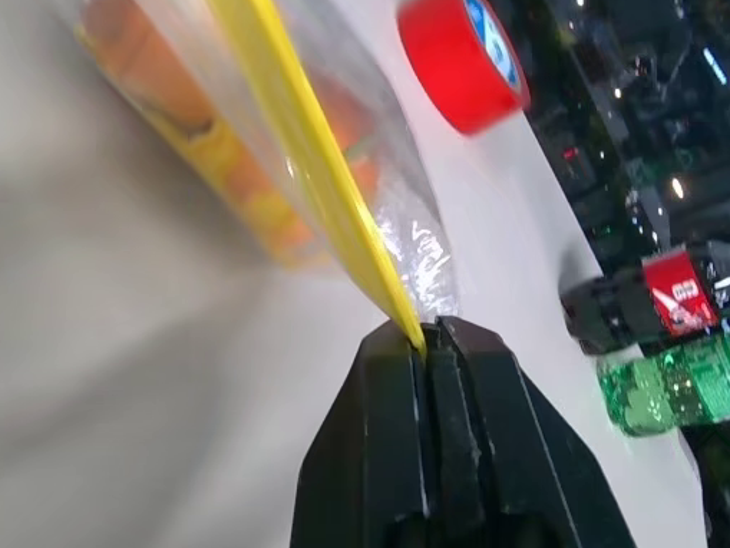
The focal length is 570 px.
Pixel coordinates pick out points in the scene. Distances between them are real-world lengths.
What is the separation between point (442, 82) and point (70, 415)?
0.33m

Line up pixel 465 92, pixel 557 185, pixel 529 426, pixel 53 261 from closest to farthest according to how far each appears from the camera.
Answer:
1. pixel 529 426
2. pixel 53 261
3. pixel 465 92
4. pixel 557 185

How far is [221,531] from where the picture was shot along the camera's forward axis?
122 mm

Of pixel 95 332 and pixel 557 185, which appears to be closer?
pixel 95 332

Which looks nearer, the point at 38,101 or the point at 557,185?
the point at 38,101

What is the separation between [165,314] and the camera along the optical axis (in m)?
0.13

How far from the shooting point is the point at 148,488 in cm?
11.3

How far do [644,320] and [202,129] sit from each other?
0.38 meters

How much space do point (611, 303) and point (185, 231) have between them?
347 millimetres

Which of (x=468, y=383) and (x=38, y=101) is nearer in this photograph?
(x=468, y=383)

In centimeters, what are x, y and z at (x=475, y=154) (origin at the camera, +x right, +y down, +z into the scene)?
(8.3, -9.0, 42.5)

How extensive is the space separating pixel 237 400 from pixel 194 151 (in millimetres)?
62

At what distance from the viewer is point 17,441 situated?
0.321 ft

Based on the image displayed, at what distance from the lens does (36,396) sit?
10.3 cm

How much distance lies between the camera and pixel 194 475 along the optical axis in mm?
123

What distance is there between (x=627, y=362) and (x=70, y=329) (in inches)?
17.26

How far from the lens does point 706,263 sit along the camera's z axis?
386 millimetres

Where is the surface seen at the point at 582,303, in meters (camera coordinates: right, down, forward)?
(0.164, 0.022, 0.423)

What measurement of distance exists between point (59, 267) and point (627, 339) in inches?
16.08

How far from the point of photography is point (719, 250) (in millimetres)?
392

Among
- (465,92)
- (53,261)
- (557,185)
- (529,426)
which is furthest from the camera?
(557,185)

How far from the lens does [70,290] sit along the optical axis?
0.12 m

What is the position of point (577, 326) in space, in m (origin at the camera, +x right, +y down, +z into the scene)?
(0.161, 0.040, 0.429)
